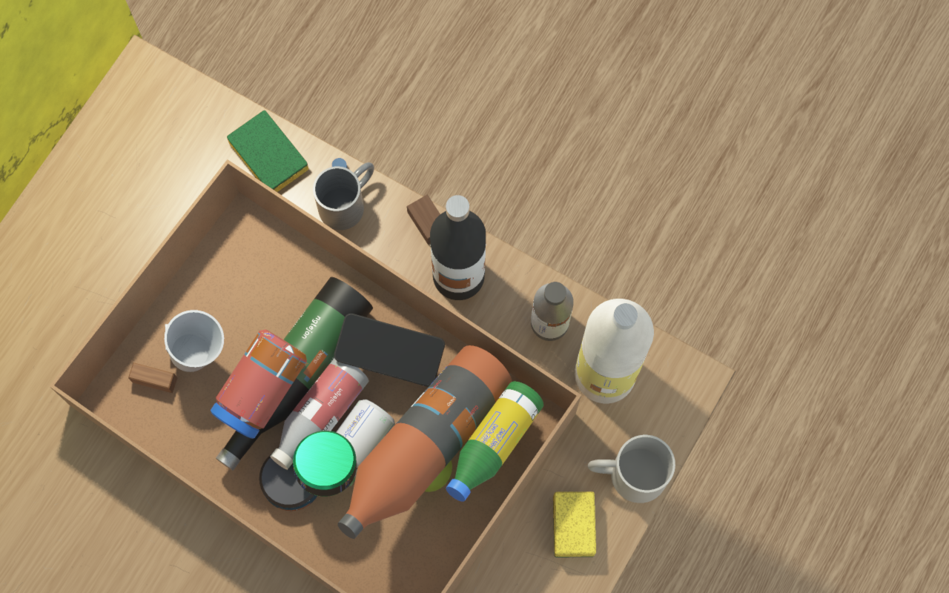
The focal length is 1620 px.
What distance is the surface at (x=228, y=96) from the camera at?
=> 2.45 m
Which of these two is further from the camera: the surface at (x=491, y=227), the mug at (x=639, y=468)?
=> the surface at (x=491, y=227)
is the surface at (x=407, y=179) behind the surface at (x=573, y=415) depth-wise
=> yep
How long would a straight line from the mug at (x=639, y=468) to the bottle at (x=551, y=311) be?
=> 0.26 m
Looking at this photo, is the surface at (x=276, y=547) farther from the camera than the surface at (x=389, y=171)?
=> nope
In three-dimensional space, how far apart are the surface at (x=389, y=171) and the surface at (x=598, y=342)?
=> 1.26 m
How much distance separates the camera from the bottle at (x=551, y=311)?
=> 2.23 m
